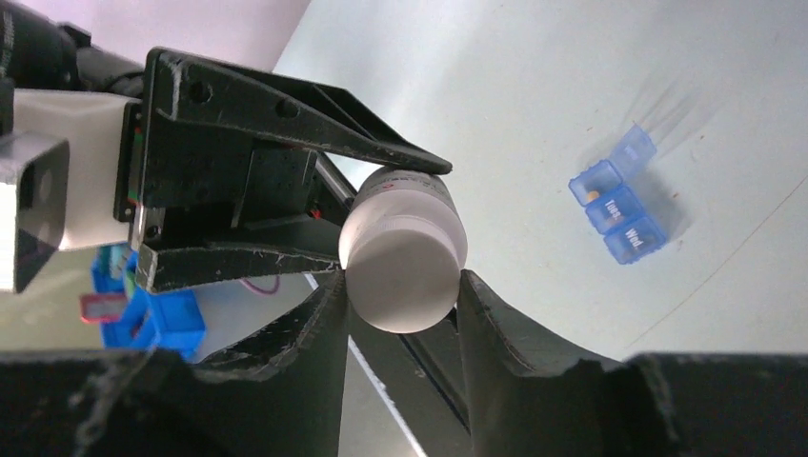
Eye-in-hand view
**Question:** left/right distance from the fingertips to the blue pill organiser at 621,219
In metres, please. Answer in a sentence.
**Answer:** Relative to the jaws, the side-to-side position of the blue pill organiser at 621,219 is 0.174 metres to the right.

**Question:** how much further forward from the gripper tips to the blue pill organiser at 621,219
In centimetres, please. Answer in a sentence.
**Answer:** Measured along the approach axis, the fingertips are short of the blue pill organiser at 621,219 by 13.5 centimetres.

